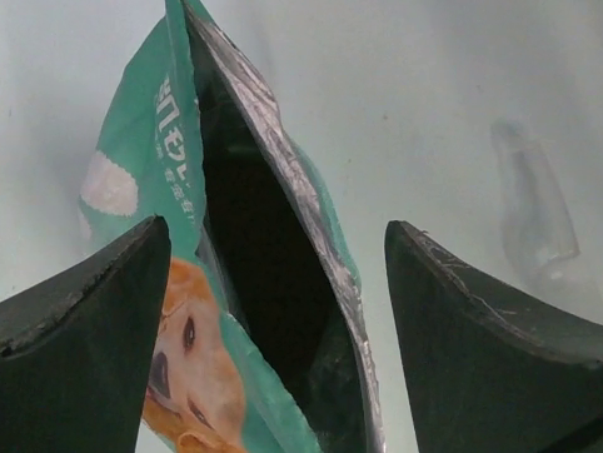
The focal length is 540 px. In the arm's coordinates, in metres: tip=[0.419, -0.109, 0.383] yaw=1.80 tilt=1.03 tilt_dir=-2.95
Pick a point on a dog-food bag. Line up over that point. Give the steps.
Dog-food bag: at (300, 362)
Going straight down, the gripper lands at: (266, 233)
Offset right in the image ≈ 0.012 m
Offset up in the image ≈ -0.043 m
Image right, in the arm's axes = (cos(yaw), sin(yaw)) = (cos(1.80), sin(1.80)) = (-0.227, 0.974)
Image up, in the arm's axes = (-sin(yaw), cos(yaw)) = (-0.974, -0.227)
Move = offset right × image right + offset up × image up = 0.012 × (-0.227, 0.974) + (-0.043) × (-0.974, -0.227) = (0.039, 0.021) m
New position = tip + move = (0.419, -0.109) + (0.039, 0.021) = (0.458, -0.088) m
Distance to move = √(0.039² + 0.021²) = 0.044 m
Lined up to begin with (within 0.02 m)? 0.044 ≥ 0.02, so no
